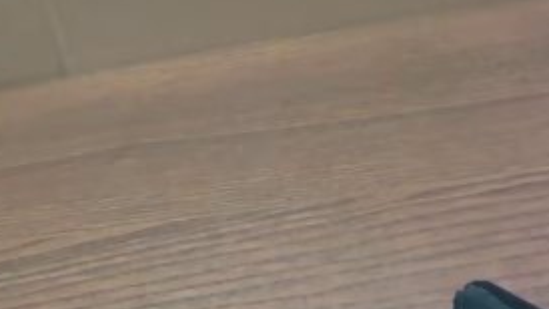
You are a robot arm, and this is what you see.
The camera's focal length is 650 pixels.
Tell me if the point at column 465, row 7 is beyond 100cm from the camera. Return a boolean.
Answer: false
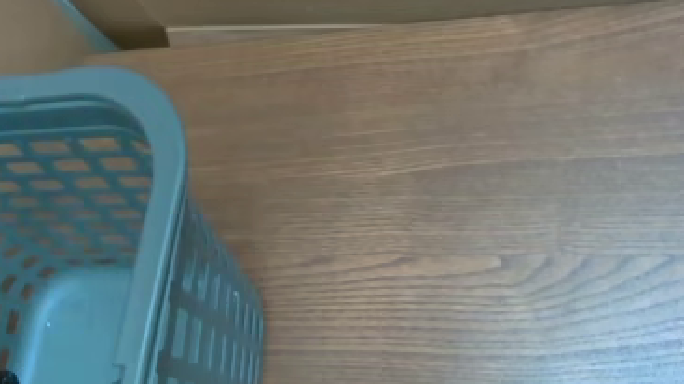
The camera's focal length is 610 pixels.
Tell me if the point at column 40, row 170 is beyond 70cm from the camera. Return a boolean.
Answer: false
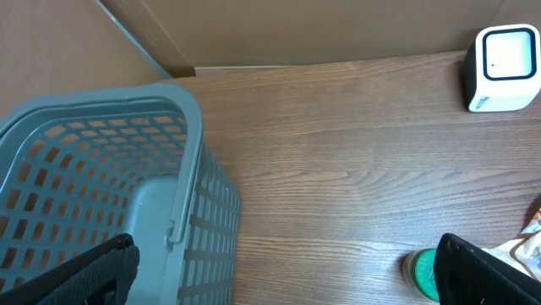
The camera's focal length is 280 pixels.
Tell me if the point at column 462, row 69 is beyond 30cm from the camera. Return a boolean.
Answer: true
